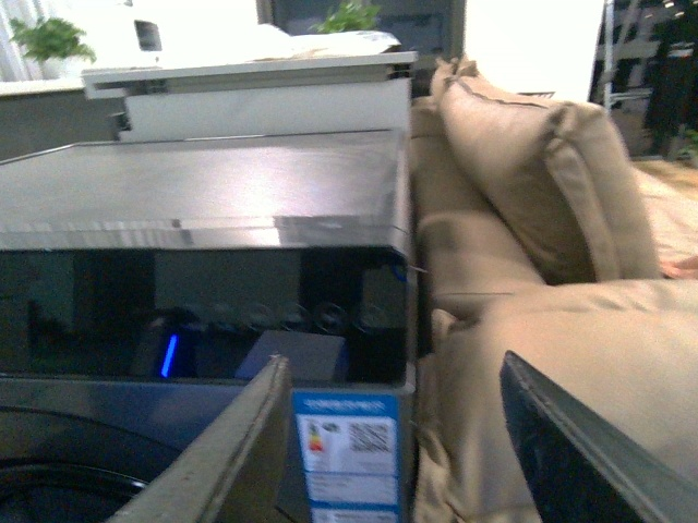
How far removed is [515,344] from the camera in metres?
0.388

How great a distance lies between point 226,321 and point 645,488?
25.3 cm

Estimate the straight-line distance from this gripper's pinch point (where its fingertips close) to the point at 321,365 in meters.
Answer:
0.185

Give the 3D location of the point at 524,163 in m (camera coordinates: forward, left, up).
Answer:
(0.581, -0.235, 0.138)

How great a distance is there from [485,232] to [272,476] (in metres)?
0.638

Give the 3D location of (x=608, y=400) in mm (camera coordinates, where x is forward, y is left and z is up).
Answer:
(332, -200, -104)

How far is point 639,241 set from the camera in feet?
1.804

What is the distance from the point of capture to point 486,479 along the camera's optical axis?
1.087ft

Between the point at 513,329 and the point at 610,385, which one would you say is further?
the point at 513,329

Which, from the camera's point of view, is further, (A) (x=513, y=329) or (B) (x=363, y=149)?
(B) (x=363, y=149)

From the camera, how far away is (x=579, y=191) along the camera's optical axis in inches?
21.00

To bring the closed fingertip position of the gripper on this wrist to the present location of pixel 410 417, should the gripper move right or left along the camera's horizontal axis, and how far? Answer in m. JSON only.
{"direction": "right", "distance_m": 0.033}

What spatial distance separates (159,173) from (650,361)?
528mm

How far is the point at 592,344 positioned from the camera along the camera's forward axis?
37.2cm

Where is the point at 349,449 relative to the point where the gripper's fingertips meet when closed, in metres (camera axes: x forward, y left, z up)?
(0.206, 0.008, -0.107)

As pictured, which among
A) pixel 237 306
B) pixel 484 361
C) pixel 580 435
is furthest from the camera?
pixel 484 361

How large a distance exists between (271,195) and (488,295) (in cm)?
27.4

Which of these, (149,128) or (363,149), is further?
(149,128)

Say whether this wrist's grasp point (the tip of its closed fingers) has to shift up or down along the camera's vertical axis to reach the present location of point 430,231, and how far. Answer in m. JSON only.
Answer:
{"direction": "up", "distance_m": 0.081}

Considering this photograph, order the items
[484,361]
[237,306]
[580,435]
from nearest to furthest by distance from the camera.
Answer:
1. [580,435]
2. [237,306]
3. [484,361]

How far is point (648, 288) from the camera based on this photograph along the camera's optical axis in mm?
439

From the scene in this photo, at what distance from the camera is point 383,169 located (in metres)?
0.435

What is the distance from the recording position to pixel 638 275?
55.3 centimetres

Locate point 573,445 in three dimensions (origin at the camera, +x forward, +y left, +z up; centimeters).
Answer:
(7.2, -3.7, -3.0)

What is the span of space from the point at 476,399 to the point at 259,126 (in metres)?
0.612

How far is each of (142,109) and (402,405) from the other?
758mm

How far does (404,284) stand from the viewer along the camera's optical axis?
259 mm
